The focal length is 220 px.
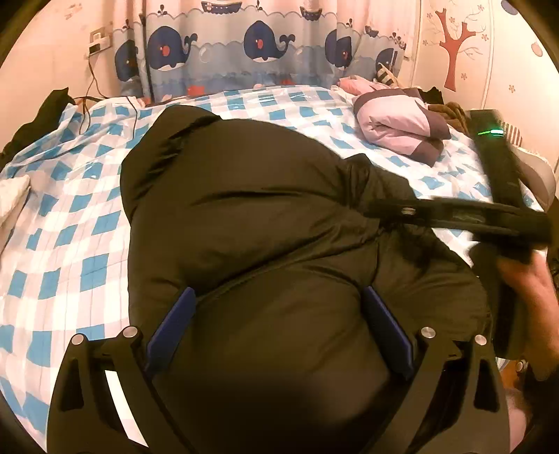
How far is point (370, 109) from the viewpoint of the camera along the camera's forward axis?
570 mm

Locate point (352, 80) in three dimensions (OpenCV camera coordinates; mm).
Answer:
(403, -797, 917)

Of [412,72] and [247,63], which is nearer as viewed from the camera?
[247,63]

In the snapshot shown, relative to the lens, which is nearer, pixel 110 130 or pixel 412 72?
pixel 110 130

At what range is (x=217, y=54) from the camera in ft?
2.344

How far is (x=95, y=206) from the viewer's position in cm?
33.2

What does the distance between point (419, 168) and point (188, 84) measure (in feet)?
3.245

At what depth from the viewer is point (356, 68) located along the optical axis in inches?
39.25

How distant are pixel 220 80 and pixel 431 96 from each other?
4.654 ft

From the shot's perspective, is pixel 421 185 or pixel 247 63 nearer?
pixel 421 185

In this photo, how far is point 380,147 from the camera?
55.8 centimetres

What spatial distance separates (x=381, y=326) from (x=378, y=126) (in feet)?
2.063

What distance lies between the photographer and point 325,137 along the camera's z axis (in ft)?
1.743

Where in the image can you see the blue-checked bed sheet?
(62, 245)

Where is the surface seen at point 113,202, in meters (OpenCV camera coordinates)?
(-0.336, -0.052, 0.343)

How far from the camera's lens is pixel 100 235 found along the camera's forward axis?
0.904 ft

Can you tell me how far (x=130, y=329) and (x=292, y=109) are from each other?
72.9 centimetres

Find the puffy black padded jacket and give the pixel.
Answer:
(245, 209)

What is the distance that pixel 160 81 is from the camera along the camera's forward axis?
0.691 meters
